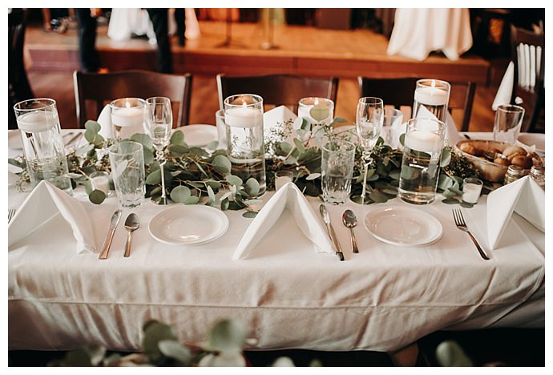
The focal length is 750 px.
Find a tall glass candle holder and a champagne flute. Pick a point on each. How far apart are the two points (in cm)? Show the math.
Tall glass candle holder: at (246, 137), depth ≈ 162.1 cm
Champagne flute: at (159, 131), depth ≈ 166.1 cm
Gap in the image plane ≈ 19.5 cm
Depth gap = 166.1 - 162.1 = 4.0 cm
Total distance = √(gap in the image plane² + depth gap²) = √(19.5² + 4.0²) = 19.9 cm
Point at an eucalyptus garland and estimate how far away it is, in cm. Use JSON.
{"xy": [280, 155], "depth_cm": 174.6}
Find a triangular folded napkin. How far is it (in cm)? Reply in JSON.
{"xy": [273, 215], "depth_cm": 149.0}
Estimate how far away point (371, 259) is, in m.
1.439
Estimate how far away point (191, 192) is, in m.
1.645
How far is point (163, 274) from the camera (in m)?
1.414
